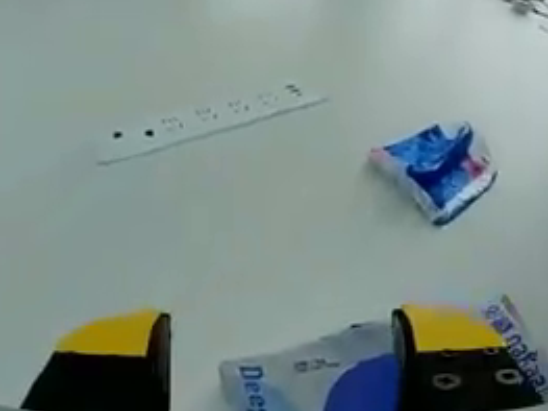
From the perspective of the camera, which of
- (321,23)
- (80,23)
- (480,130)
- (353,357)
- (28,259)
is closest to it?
(353,357)

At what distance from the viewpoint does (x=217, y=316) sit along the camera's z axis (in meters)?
0.307

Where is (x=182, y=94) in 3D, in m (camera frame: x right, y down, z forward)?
(-0.108, -0.127, 0.494)

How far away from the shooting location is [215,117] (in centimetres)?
47.4

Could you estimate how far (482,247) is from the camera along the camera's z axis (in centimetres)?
38.7

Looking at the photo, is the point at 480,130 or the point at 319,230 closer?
the point at 319,230

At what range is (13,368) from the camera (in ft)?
0.801

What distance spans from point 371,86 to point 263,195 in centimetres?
27.5

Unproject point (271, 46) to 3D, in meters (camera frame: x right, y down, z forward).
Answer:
(-0.004, -0.233, 0.620)

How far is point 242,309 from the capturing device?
0.314 meters

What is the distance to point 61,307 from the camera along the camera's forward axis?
28.6 cm

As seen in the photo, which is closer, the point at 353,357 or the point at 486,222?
the point at 353,357

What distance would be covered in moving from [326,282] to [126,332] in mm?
256

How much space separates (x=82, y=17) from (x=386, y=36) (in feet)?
1.735

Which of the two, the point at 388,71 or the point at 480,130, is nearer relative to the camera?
the point at 480,130

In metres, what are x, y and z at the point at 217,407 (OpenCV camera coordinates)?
(-0.035, 0.131, 0.259)

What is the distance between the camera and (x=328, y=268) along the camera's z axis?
1.154ft

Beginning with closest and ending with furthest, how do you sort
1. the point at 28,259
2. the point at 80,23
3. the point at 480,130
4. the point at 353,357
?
the point at 353,357 → the point at 28,259 → the point at 480,130 → the point at 80,23

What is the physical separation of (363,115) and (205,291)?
30.9 centimetres

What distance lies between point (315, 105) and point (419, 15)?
50.2 centimetres

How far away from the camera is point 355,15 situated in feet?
2.545

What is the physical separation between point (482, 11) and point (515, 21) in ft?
0.342

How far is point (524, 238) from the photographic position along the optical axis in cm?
40.2
